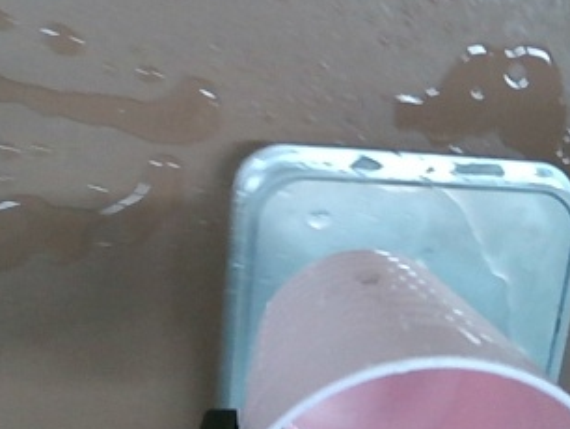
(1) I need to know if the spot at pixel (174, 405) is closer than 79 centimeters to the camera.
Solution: Yes
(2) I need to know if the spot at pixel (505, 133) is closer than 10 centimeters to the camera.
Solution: No
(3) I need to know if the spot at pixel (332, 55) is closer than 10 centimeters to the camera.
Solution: No
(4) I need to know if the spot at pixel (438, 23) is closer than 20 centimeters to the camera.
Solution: No
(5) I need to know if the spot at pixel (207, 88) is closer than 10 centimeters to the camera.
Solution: No
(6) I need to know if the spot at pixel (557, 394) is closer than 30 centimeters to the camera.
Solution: Yes
